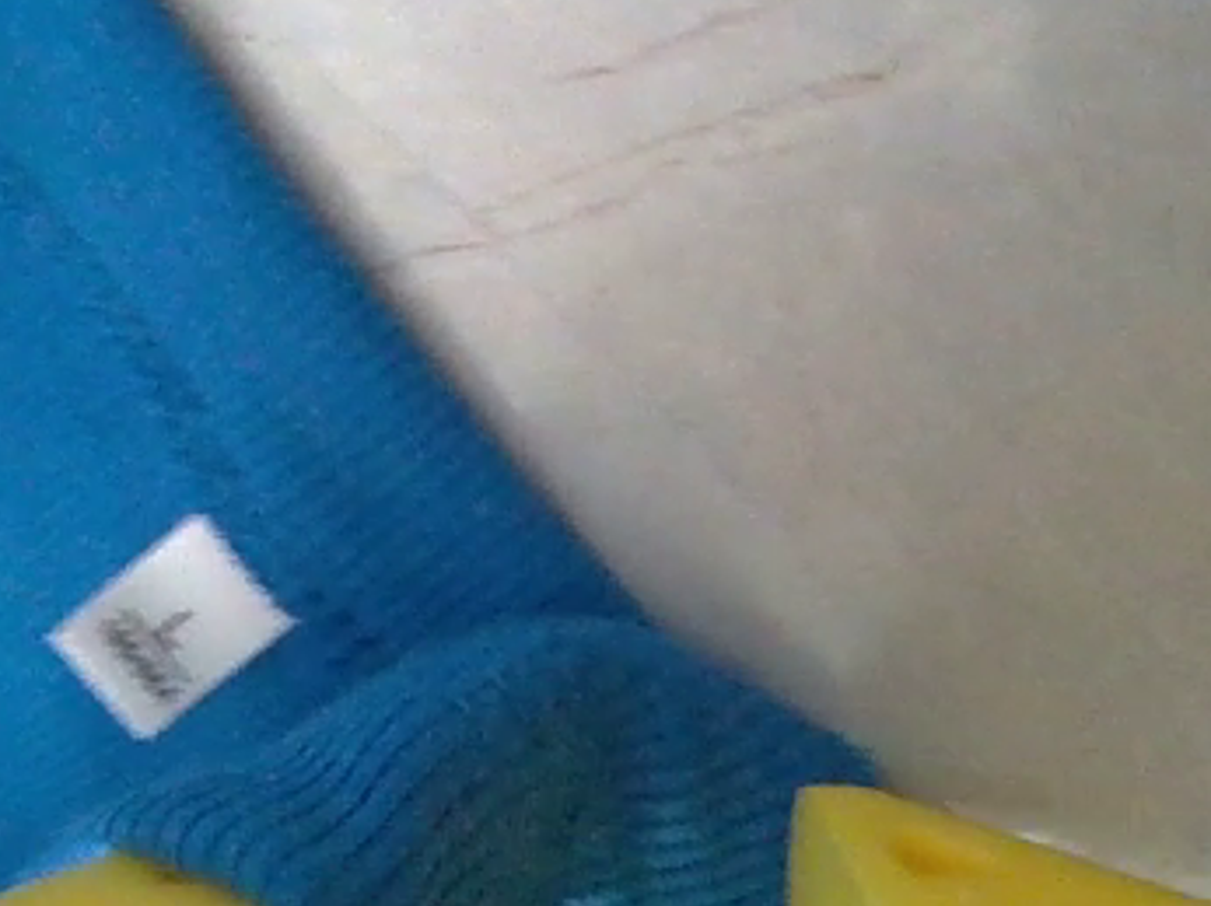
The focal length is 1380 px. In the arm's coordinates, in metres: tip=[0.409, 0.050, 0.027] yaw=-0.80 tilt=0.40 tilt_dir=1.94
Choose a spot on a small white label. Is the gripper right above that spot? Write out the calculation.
Small white label: pixel (169, 624)
Going straight down, the gripper lands at: (572, 862)
Error right in the picture ≈ -0.042 m
Error up in the picture ≈ 0.004 m
Picture right, in the arm's axes = (cos(yaw), sin(yaw)) = (cos(-0.80), sin(-0.80)) = (0.697, -0.717)
Picture up, in the arm's axes = (-sin(yaw), cos(yaw)) = (0.717, 0.697)
Move = error right × picture right + error up × picture up = -0.042 × (0.697, -0.717) + 0.004 × (0.717, 0.697) = (-0.026, 0.033) m
Target = tip + move = (0.409, 0.050) + (-0.026, 0.033) = (0.383, 0.083) m
Length of the move = √((-0.026)² + 0.033²) = 0.042 m
Lined up (within 0.02 m)? 0.042 ≥ 0.02, so no
